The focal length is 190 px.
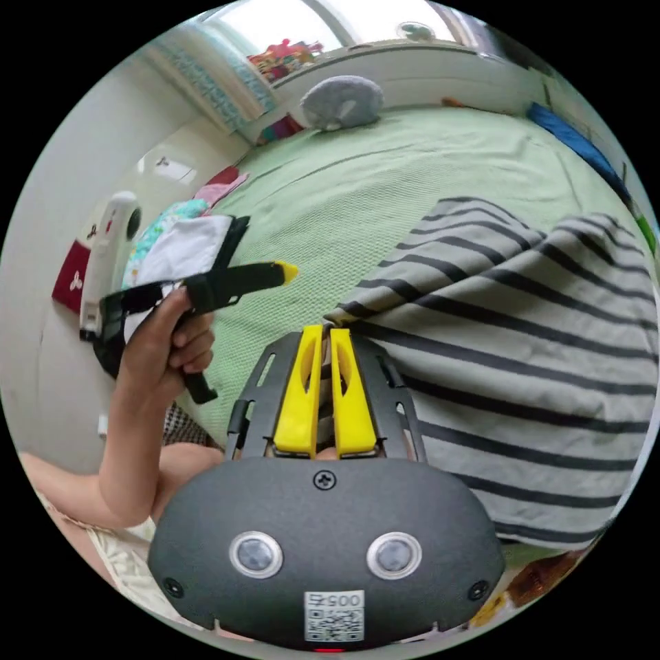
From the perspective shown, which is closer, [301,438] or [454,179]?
[301,438]

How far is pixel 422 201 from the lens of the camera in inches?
9.07

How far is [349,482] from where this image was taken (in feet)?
0.14

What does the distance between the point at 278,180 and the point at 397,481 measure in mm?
774

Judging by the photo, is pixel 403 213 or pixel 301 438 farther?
pixel 403 213

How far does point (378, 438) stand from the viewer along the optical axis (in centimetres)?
6.2

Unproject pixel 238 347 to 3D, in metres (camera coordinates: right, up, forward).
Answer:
(-0.151, -0.020, 0.286)

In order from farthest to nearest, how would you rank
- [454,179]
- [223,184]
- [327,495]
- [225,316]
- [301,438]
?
1. [223,184]
2. [225,316]
3. [454,179]
4. [301,438]
5. [327,495]

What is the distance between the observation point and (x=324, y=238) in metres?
0.28

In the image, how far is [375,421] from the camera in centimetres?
6.7

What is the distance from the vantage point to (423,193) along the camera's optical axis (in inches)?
9.29

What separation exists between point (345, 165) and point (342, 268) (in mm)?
375

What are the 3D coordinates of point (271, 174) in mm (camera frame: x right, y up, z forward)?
(-251, 650, 596)

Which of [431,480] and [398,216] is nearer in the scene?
[431,480]

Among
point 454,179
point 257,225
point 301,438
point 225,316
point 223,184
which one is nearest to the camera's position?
point 301,438

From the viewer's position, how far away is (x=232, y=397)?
252 millimetres

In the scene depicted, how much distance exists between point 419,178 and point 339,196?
0.509ft

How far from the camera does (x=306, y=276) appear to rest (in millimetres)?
269

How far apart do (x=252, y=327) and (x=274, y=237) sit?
0.667 ft

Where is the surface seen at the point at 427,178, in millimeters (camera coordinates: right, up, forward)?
(167, 275, 247)

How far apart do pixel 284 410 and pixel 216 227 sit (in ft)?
1.43

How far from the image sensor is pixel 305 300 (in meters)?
0.25

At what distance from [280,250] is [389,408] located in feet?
1.12
